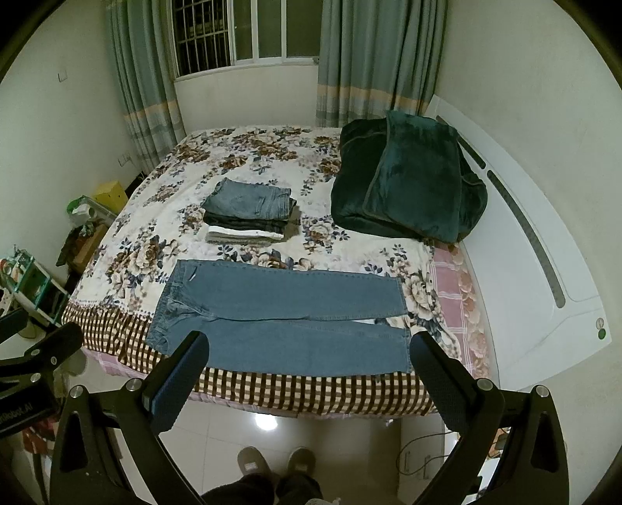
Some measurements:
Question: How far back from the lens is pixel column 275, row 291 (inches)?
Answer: Its depth is about 31.4 in.

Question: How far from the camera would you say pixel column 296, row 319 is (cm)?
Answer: It's roughly 74.3 cm from the lens.

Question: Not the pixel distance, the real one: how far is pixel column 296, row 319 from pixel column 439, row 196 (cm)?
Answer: 71.7 cm or so.

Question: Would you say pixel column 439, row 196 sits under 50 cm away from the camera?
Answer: no

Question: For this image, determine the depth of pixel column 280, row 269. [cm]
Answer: Pixel column 280, row 269 sits about 85.2 cm away.

